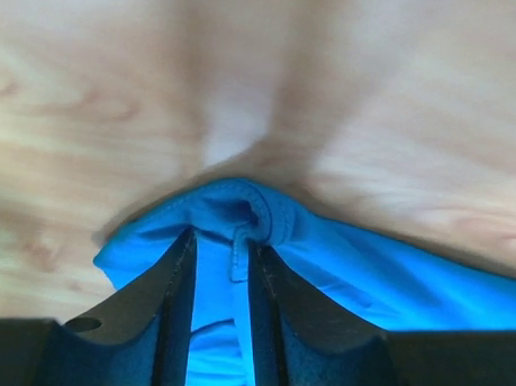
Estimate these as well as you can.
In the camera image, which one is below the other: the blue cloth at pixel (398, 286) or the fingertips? the blue cloth at pixel (398, 286)
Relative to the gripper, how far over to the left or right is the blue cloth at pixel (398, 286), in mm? 63 millimeters right
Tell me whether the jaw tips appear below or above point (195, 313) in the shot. above
